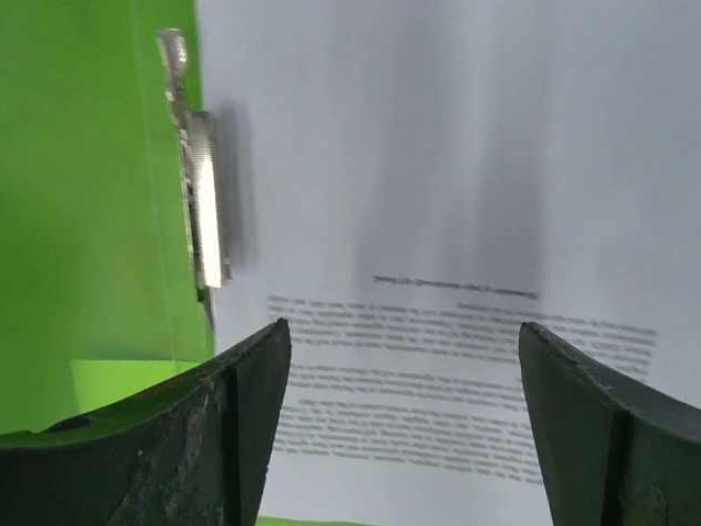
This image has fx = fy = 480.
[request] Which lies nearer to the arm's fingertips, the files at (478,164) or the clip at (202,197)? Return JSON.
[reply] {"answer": "files"}
